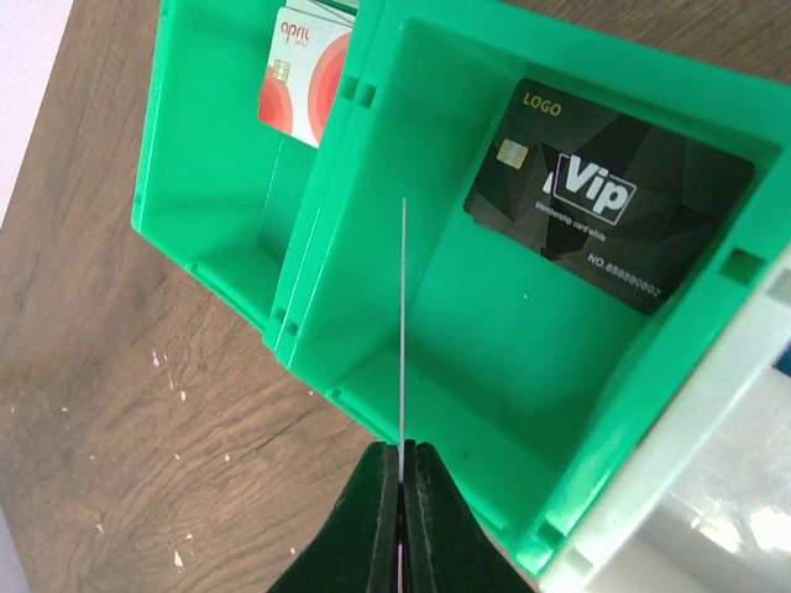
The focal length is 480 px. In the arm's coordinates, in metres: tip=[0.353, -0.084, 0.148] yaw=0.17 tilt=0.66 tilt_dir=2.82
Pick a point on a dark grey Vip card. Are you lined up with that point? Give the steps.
Dark grey Vip card: at (619, 198)
Going straight down, the gripper lands at: (576, 342)
Offset right in the picture ≈ 0.016 m
Offset up in the picture ≈ 0.057 m
Picture right, in the arm's axes = (cos(yaw), sin(yaw)) = (cos(0.17), sin(0.17)) = (0.986, 0.169)
Picture up, in the arm's axes = (-sin(yaw), cos(yaw)) = (-0.169, 0.986)
Move = offset right · picture right + offset up · picture up = 0.016 · (0.986, 0.169) + 0.057 · (-0.169, 0.986) = (0.006, 0.059) m
Goal = tip + move = (0.353, -0.084) + (0.006, 0.059) = (0.359, -0.025) m
Length of the move = √(0.006² + 0.059²) = 0.059 m
Lined up (within 0.02 m)? 0.059 ≥ 0.02, so no
